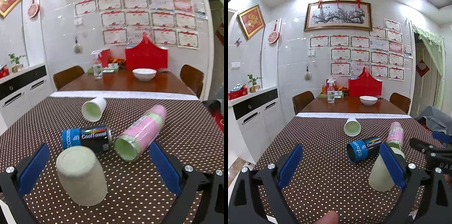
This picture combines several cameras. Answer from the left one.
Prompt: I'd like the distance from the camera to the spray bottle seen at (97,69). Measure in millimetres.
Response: It's 892 millimetres away.

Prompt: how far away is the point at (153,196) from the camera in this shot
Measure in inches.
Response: Looks like 7.6 inches.

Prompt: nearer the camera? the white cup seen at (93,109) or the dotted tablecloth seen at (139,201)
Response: The dotted tablecloth, by the look of it.

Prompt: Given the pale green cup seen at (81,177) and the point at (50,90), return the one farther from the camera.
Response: It would be the point at (50,90).

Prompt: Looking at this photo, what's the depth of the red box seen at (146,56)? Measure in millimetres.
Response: I'd say 1049 millimetres.

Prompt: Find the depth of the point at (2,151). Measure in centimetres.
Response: Close to 28.6 centimetres.

